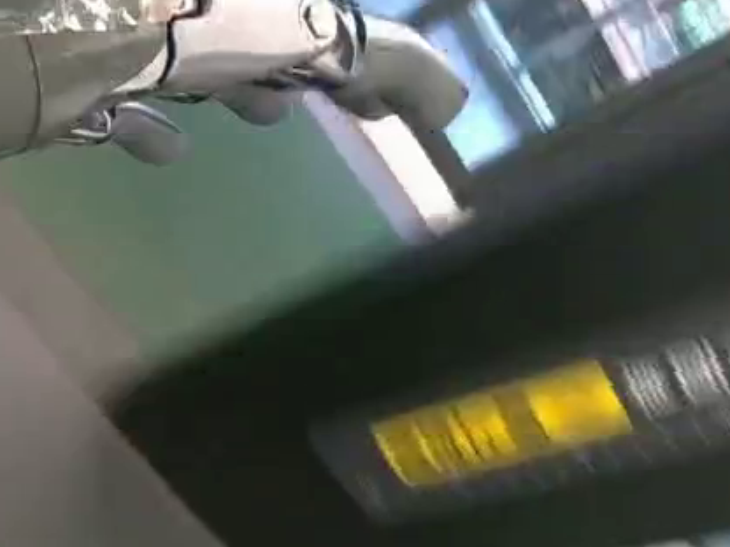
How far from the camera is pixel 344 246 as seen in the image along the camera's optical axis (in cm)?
65.0

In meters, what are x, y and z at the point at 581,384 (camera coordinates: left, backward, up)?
(-0.070, -0.256, -0.037)

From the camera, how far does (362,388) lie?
0.946 feet

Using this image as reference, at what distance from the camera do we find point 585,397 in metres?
0.26

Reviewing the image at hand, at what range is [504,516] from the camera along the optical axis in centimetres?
29.5

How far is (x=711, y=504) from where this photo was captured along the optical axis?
26.2 centimetres

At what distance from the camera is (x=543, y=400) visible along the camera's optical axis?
0.26m

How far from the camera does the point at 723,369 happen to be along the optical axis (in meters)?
0.24

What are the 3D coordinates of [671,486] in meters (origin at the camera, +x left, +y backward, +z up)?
(-0.102, -0.264, -0.072)

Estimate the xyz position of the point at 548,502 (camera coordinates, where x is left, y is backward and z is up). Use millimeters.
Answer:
(-67, -285, -85)

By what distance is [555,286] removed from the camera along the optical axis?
0.24m

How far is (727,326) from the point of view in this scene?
0.23 meters
